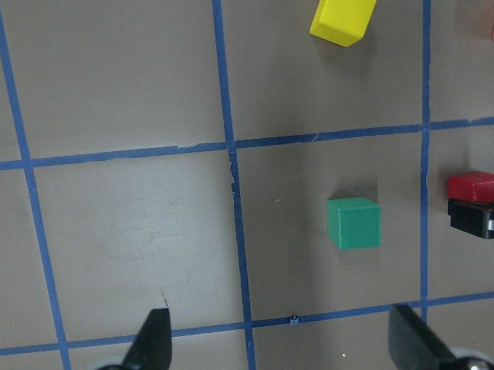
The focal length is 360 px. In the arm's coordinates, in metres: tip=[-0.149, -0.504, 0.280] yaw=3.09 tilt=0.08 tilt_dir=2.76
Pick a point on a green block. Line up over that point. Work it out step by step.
Green block: pixel (353, 217)
Going straight down, the gripper lands at: (244, 201)
Error right in the image ≈ 0.121 m
Error up in the image ≈ -0.013 m
Image right, in the arm's axes = (cos(yaw), sin(yaw)) = (cos(3.09), sin(3.09)) = (-0.999, 0.052)
Image up, in the arm's axes = (-sin(yaw), cos(yaw)) = (-0.052, -0.999)
Move = error right × image right + error up × image up = 0.121 × (-0.999, 0.052) + (-0.013) × (-0.052, -0.999) = (-0.120, 0.019) m
New position = tip + move = (-0.149, -0.504) + (-0.120, 0.019) = (-0.269, -0.485) m
Length of the move = √((-0.120)² + 0.019²) = 0.121 m
Lined up already (within 0.02 m)? 0.121 ≥ 0.02, so no
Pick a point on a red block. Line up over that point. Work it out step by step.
Red block: pixel (474, 186)
Going straight down, the gripper lands at: (244, 201)
Error right in the image ≈ 0.263 m
Error up in the image ≈ 0.018 m
Image right, in the arm's axes = (cos(yaw), sin(yaw)) = (cos(3.09), sin(3.09)) = (-0.999, 0.052)
Image up, in the arm's axes = (-sin(yaw), cos(yaw)) = (-0.052, -0.999)
Move = error right × image right + error up × image up = 0.263 × (-0.999, 0.052) + 0.018 × (-0.052, -0.999) = (-0.264, -0.004) m
New position = tip + move = (-0.149, -0.504) + (-0.264, -0.004) = (-0.413, -0.508) m
Length of the move = √((-0.264)² + (-0.004)²) = 0.264 m
Lined up already (within 0.02 m)? 0.264 ≥ 0.02, so no
